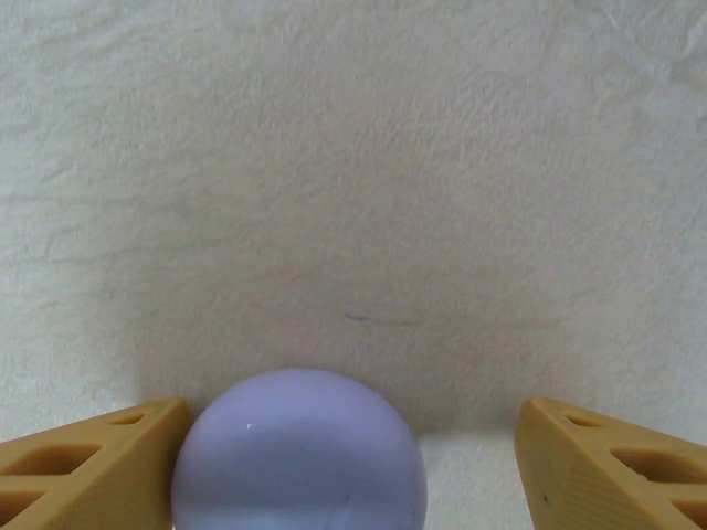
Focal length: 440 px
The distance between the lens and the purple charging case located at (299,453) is 3.1 in.
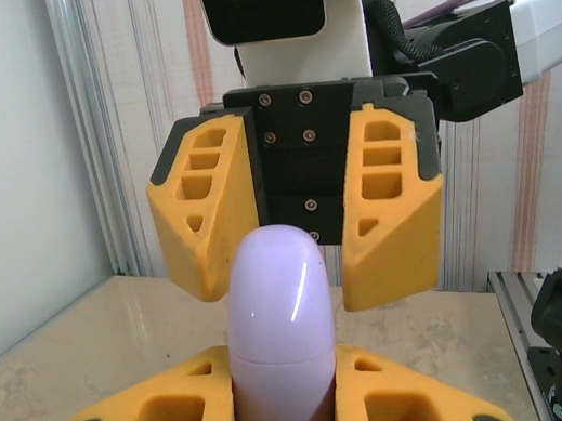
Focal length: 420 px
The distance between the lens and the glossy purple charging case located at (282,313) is 2.9 in.
